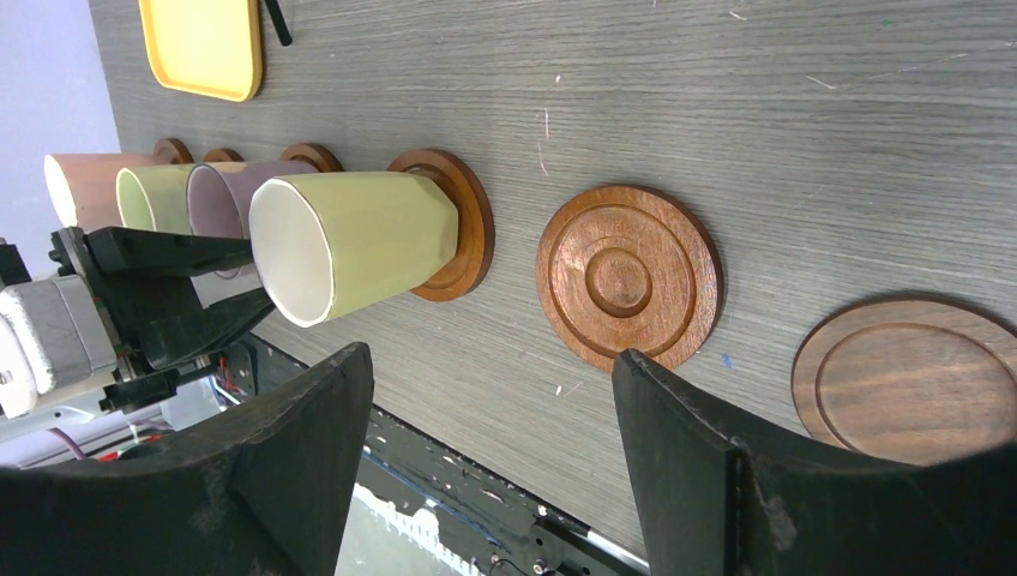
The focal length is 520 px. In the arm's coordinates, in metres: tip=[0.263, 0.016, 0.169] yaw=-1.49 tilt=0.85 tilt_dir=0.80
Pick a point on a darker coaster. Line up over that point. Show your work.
Darker coaster: pixel (912, 378)
Where the gripper would land: (673, 265)
Offset right in the image ~ 0.105 m
Offset up in the image ~ -0.036 m
Image right, in the arm's axes = (cos(yaw), sin(yaw)) = (cos(-1.49), sin(-1.49)) = (0.081, -0.997)
Image up, in the arm's axes = (-sin(yaw), cos(yaw)) = (0.997, 0.081)
Move = offset right * image right + offset up * image up = 0.105 * (0.081, -0.997) + (-0.036) * (0.997, 0.081) = (-0.027, -0.108) m
Goal = tip + move = (0.263, 0.016) + (-0.027, -0.108) = (0.236, -0.092) m
Distance to move = sqrt((-0.027)**2 + (-0.108)**2) = 0.111 m
Lined up before the move (within 0.02 m)? 0.111 >= 0.02, so no
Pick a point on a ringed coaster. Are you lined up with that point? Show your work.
Ringed coaster: pixel (626, 277)
Where the gripper would land: (673, 265)
Offset right in the image ~ -0.027 m
Offset up in the image ~ -0.011 m
Image right, in the arm's axes = (cos(yaw), sin(yaw)) = (cos(-1.49), sin(-1.49)) = (0.081, -0.997)
Image up, in the arm's axes = (-sin(yaw), cos(yaw)) = (0.997, 0.081)
Move = offset right * image right + offset up * image up = -0.027 * (0.081, -0.997) + (-0.011) * (0.997, 0.081) = (-0.013, 0.026) m
Goal = tip + move = (0.263, 0.016) + (-0.013, 0.026) = (0.250, 0.042) m
Distance to move = sqrt((-0.013)**2 + 0.026**2) = 0.029 m
Lined up (within 0.02 m)? 0.029 >= 0.02, so no
